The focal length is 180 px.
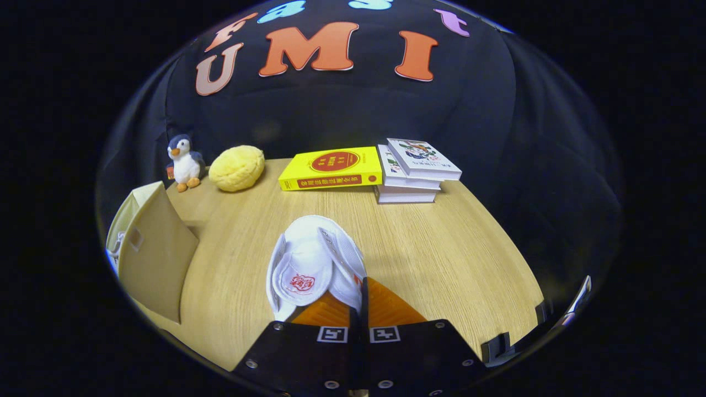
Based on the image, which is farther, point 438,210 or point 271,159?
point 271,159

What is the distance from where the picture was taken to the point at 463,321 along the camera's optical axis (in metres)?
0.177

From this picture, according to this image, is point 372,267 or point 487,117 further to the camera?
point 487,117

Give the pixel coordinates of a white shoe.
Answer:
(311, 264)

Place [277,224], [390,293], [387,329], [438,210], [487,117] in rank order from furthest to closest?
[487,117], [438,210], [277,224], [390,293], [387,329]

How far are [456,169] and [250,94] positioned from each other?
811 millimetres

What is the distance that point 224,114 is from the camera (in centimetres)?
53.1

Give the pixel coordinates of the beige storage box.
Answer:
(154, 254)

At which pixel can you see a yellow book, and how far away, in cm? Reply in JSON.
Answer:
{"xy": [331, 167], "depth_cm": 46.7}

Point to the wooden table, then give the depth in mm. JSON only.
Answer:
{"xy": [442, 248], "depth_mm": 319}

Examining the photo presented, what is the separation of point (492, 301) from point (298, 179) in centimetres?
52.4

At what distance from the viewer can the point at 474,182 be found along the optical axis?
2.558ft

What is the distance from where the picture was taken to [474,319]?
0.175m

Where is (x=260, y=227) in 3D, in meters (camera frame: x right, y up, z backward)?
(-0.214, -0.056, -0.348)

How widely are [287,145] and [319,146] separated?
0.456 ft

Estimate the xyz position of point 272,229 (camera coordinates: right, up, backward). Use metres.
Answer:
(-0.182, -0.057, -0.350)

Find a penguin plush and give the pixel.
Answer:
[185,161]

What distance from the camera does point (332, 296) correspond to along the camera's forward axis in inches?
4.31

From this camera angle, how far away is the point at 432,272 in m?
0.270

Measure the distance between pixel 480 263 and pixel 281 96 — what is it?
848 mm

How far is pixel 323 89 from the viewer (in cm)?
53.0

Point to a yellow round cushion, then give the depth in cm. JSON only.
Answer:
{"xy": [237, 167], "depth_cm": 39.6}

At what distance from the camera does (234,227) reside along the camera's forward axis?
1.103 ft
